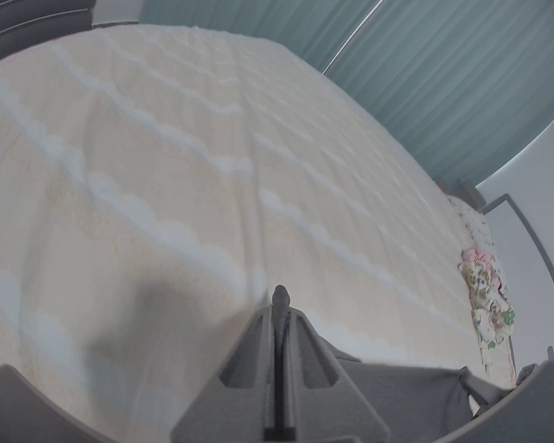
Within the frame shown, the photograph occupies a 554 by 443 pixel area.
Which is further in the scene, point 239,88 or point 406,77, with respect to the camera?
point 406,77

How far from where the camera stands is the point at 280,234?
0.15m

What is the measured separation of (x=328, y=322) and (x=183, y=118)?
20.1 cm

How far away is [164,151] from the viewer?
12.3cm

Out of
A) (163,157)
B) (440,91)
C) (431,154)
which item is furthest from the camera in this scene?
(431,154)

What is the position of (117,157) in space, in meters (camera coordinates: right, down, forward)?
(-0.102, -0.040, 0.101)

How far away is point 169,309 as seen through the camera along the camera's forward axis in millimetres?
82

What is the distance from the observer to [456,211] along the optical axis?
106.8 centimetres

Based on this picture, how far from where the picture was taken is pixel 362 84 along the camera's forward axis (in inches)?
43.93

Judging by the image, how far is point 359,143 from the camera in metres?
0.41

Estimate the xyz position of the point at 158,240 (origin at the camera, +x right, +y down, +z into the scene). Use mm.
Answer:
(-63, 10, 95)

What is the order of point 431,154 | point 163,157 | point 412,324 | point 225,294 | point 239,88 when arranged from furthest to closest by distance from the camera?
point 431,154 → point 239,88 → point 412,324 → point 163,157 → point 225,294

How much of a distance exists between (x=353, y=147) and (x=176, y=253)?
1.255 ft

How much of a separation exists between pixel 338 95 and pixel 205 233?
0.81 m

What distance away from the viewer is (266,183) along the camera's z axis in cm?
16.4

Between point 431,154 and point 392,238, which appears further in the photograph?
point 431,154

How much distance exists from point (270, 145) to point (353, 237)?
0.13 metres

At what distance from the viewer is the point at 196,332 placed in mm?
83

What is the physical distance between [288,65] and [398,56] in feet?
3.38

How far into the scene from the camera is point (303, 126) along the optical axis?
0.28m

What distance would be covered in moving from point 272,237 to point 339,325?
0.08 metres

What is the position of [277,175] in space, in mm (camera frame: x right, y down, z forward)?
(0, -42, 178)
